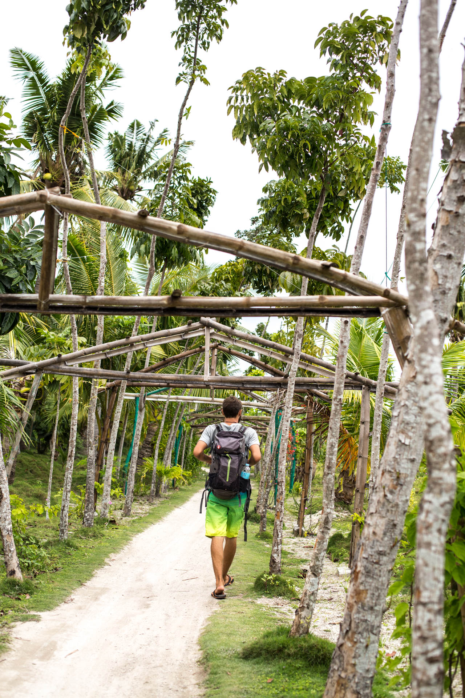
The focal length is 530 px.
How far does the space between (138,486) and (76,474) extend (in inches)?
114

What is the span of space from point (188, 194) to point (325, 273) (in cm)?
776

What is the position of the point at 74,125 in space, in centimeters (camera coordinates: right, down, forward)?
(-308, -436, 1037)

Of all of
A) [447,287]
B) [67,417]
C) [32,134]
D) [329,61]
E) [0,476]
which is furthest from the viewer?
[67,417]

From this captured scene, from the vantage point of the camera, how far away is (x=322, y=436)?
1170 cm

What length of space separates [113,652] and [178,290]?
8.79 feet

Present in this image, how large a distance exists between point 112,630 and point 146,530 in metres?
5.83

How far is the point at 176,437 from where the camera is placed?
20172 millimetres

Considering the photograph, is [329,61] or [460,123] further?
[329,61]

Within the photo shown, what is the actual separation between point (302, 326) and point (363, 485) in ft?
6.49

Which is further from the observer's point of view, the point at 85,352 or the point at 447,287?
the point at 85,352

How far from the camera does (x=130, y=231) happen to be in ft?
40.5

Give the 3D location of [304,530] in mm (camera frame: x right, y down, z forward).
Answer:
(1707, 4282, 12492)

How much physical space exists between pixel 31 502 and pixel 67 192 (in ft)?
26.5

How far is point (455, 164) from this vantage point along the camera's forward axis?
261cm

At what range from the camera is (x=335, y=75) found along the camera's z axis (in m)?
6.17

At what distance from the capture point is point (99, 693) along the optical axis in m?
3.19

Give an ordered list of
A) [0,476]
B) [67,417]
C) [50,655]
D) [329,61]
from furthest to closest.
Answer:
1. [67,417]
2. [329,61]
3. [0,476]
4. [50,655]

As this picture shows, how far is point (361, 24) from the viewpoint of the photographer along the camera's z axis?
587 cm

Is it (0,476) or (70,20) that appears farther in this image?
(70,20)

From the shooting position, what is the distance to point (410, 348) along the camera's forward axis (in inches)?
105

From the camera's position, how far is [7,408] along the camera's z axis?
22.9ft

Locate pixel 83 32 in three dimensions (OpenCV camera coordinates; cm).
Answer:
(-187, -395, 662)
